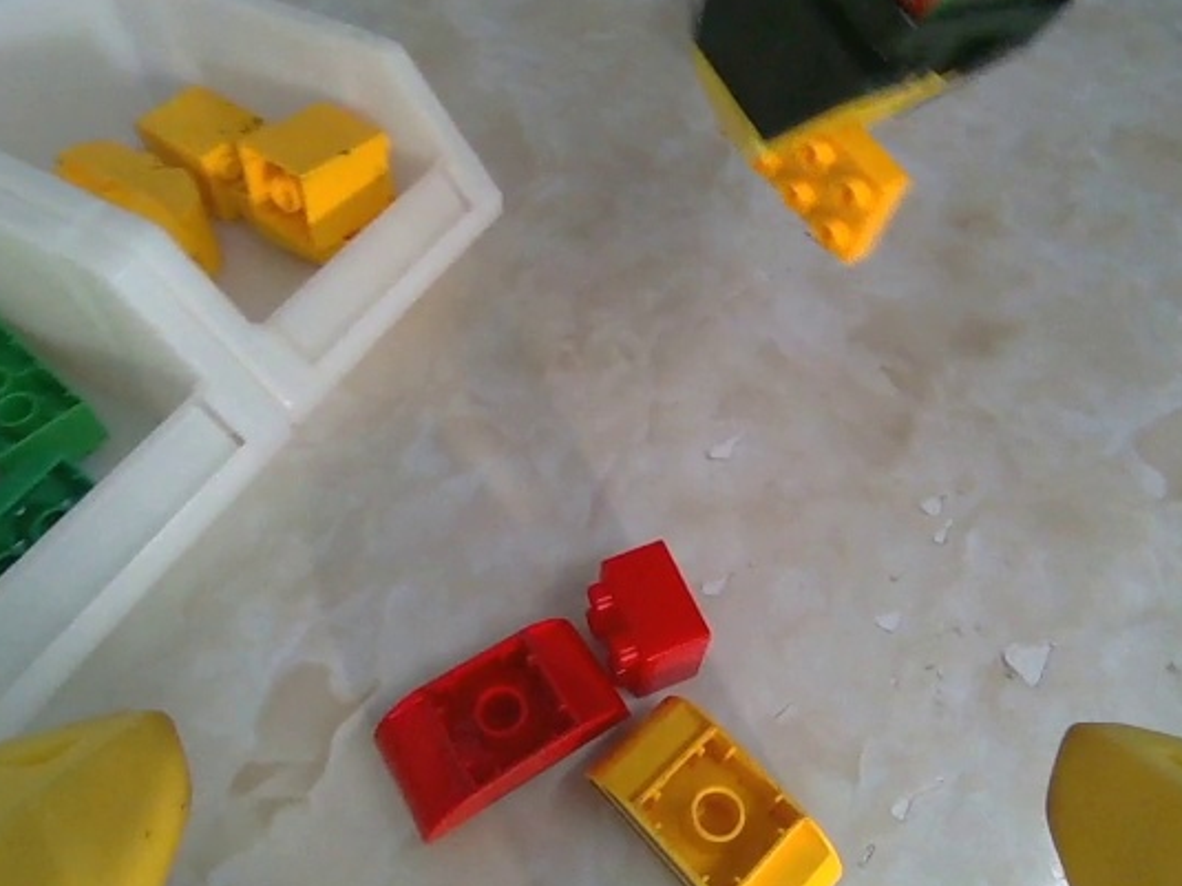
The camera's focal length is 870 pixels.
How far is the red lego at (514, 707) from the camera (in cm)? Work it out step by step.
Actual size ≈ 5.9 cm
Endpoints: (398, 781), (592, 658)
Size in the image = √((592 - 398)² + (781 - 658)²) = 230 px
Distance = focal length · actual size / size in the image = 870 · 5.9 / 230 = 22.3 cm
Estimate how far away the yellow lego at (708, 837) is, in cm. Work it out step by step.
Actual size ≈ 3.2 cm
Endpoints: (675, 869), (770, 780)
Size in the image = √((770 - 675)² + (869 - 780)²) = 130 px
Distance = focal length · actual size / size in the image = 870 · 3.2 / 130 = 21.4 cm
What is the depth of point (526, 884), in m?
0.223
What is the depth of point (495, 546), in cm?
27.7
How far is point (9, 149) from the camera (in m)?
0.318
